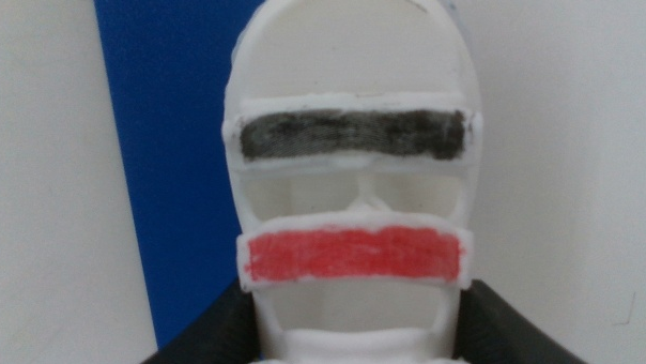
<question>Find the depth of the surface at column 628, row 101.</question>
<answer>162 millimeters</answer>
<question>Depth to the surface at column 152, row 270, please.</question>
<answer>162 millimeters</answer>
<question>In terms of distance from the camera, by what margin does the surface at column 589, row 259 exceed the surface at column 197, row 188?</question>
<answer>24 millimeters</answer>
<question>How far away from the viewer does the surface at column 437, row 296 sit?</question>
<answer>94 millimeters</answer>
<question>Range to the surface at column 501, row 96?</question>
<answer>158 millimeters</answer>
